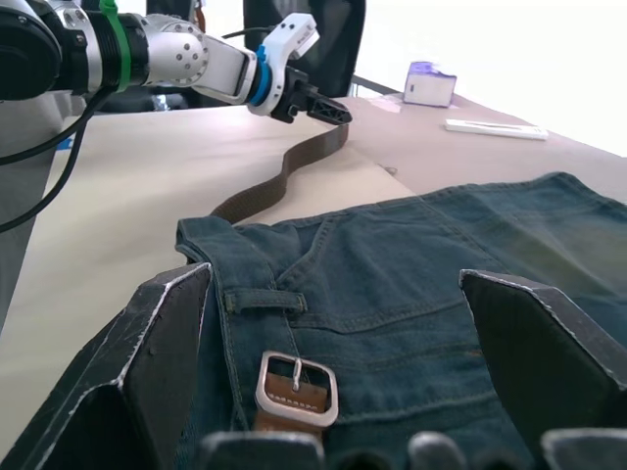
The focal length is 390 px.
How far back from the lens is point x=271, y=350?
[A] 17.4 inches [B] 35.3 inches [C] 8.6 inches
C
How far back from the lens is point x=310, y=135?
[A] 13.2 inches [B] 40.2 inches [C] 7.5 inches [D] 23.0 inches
D
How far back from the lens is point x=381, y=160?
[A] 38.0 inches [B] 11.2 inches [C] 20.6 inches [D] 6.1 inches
C
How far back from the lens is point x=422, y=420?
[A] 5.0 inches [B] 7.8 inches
B
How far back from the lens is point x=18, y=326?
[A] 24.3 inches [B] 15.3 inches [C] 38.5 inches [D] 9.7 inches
D
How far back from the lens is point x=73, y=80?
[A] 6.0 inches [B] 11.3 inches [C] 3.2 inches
B
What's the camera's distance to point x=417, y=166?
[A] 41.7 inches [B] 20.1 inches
B
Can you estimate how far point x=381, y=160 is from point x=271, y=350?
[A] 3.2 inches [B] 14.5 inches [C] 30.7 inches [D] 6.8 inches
B
